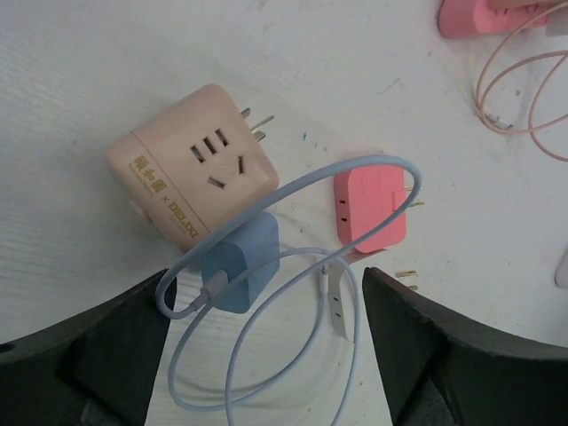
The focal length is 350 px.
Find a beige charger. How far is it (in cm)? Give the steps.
Position in the image: (192, 168)
Endpoints: (135, 207), (248, 128)
Apparent size = √((248 - 135)² + (207 - 128)²) = 138 px
Actual size ≈ 5.9 cm
Distance from the camera = focal length × actual size / apparent size = 350 × 5.9 / 138 = 15.0 cm
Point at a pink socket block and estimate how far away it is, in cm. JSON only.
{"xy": [462, 18], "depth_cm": 25.5}
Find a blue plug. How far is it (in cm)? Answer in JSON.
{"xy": [255, 243], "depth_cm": 15.9}
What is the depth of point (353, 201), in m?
0.236
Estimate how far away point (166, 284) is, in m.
0.132
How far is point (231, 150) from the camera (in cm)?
14.9
